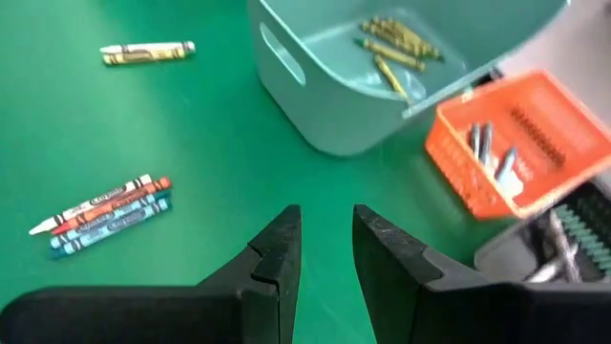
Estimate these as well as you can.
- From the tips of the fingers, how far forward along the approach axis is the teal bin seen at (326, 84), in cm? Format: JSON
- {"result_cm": 11.7}
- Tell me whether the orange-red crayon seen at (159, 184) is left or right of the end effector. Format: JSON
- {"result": "left"}
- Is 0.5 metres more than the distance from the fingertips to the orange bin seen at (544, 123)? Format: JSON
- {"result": true}
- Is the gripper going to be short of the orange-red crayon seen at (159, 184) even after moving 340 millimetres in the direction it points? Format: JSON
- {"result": false}
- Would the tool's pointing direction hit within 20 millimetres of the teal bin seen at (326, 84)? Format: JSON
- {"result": false}
